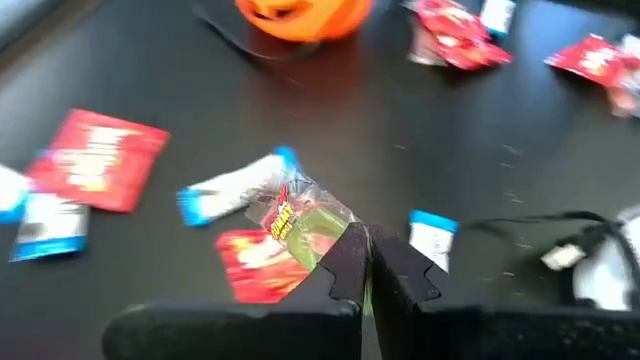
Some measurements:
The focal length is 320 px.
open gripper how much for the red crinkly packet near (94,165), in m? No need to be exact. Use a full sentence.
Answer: The physical width of the red crinkly packet near (94,165) comes out to 0.08 meters.
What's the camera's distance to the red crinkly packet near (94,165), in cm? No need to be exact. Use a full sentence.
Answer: The red crinkly packet near (94,165) lies at roughly 26 centimeters from the camera.
